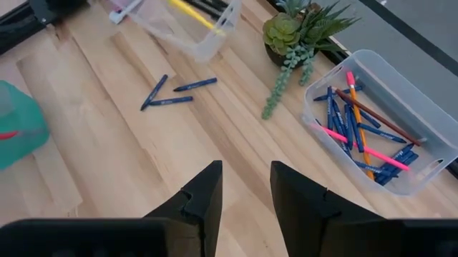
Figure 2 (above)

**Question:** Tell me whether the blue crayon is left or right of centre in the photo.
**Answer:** Right.

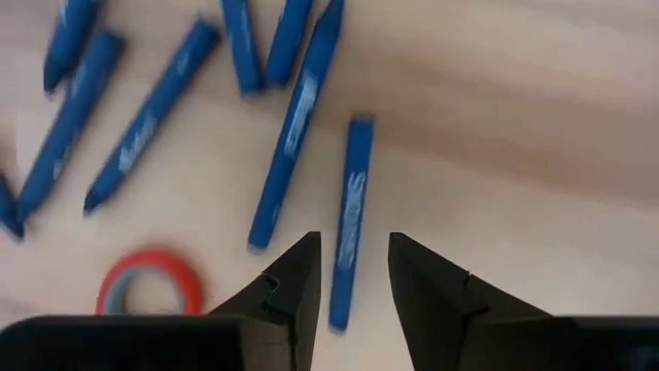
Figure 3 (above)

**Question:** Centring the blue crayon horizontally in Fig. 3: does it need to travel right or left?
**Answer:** Right.

